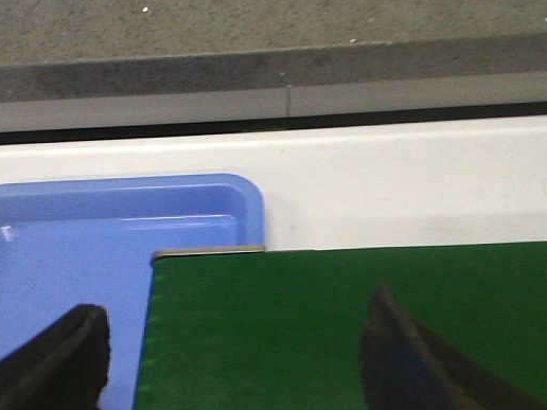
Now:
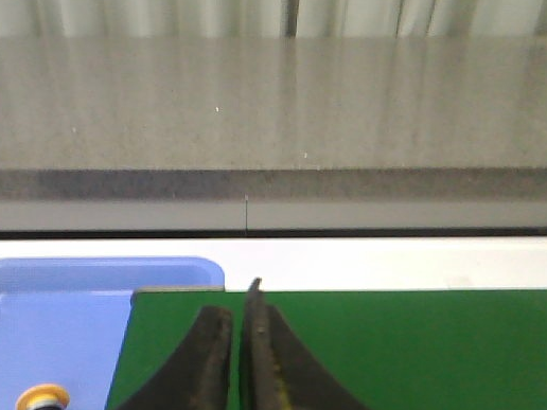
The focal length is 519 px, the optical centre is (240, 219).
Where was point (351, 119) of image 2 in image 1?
out of view
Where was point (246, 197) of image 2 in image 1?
[288, 84]
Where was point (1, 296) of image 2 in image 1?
[4, 228]
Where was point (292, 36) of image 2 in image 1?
out of view
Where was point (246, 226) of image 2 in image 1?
[288, 114]
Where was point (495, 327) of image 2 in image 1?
out of view
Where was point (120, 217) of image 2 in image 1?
[131, 116]
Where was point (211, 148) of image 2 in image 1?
[239, 14]
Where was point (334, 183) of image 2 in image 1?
[409, 61]
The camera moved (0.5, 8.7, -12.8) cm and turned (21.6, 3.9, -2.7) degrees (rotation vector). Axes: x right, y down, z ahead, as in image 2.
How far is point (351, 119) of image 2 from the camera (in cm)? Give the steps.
Same point in image 1: out of view, so can't triangulate
Depth ≈ 71.6 cm
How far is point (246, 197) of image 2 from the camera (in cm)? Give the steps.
Same point in image 1: (288, 84)
Lens distortion: small
Corrected for the turn = (288, 84) rotated by (-21.6, -3.9, 2.7) degrees = (253, 285)
Shift in y = 285 − 197 = 88 px
Pixels from centre = 285 − 219 = 66 px
Depth = (focal length × move down − pixels from centre × move ahead) ÷ shift = (519 × 8.7 − 66 × (-12.8)) ÷ 88 = (4515.3 − (-844.8)) ÷ 88 = 5360.1 ÷ 88 = 60.9 cm
